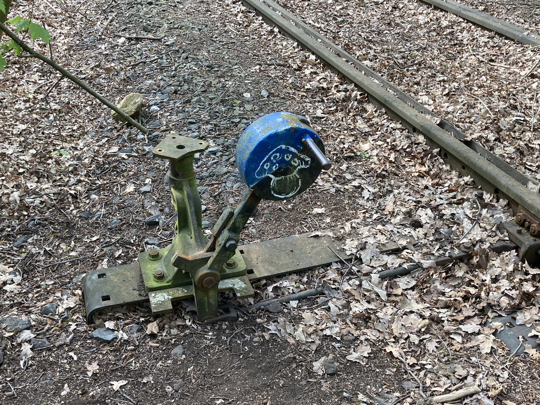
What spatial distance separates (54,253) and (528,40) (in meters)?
6.42

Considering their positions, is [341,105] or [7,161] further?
[341,105]

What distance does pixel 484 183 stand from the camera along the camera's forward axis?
4.42 metres

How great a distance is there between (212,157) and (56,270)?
1.87 metres

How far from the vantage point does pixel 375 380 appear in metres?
3.09

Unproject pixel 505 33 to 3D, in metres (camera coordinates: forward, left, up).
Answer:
(7.46, -3.26, 2.34)

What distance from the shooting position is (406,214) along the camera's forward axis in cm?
438

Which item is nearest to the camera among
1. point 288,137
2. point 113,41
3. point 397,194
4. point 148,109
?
point 288,137

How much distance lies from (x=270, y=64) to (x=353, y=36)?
1.58 m

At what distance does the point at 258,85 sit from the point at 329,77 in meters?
0.89

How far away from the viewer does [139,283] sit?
3.62 meters

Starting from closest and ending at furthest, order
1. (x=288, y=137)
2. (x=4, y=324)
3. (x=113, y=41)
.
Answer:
(x=288, y=137) → (x=4, y=324) → (x=113, y=41)

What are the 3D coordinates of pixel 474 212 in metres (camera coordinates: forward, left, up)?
(4.27, -1.64, -0.08)

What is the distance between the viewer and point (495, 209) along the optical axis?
423cm

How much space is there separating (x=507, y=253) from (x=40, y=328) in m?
3.24

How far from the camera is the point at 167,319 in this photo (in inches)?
137

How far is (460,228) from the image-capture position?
4.15 m

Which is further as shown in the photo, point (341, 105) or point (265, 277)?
point (341, 105)

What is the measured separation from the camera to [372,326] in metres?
3.42

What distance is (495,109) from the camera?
18.8 feet

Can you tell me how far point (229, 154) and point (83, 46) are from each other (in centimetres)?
364

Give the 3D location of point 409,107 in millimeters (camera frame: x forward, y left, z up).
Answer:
(5581, -1455, 988)

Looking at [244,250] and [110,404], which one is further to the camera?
[244,250]
